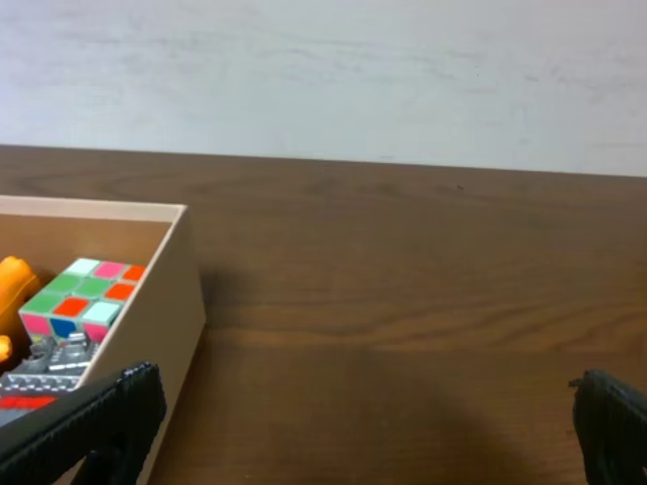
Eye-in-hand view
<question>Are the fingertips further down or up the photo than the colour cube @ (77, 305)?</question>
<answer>Down</answer>
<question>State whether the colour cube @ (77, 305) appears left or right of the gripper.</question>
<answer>Left</answer>
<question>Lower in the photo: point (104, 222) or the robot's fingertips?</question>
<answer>The robot's fingertips</answer>
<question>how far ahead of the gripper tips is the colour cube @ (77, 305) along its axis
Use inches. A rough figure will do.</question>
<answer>About 5 inches</answer>
